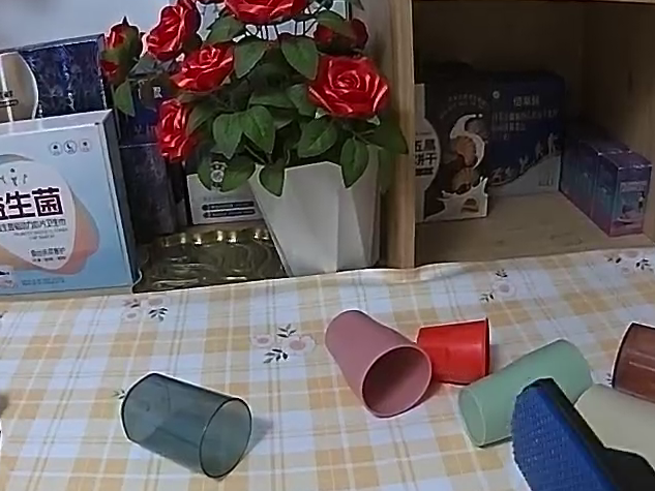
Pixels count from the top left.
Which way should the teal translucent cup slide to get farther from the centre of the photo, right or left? left
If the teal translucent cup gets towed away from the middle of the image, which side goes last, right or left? right
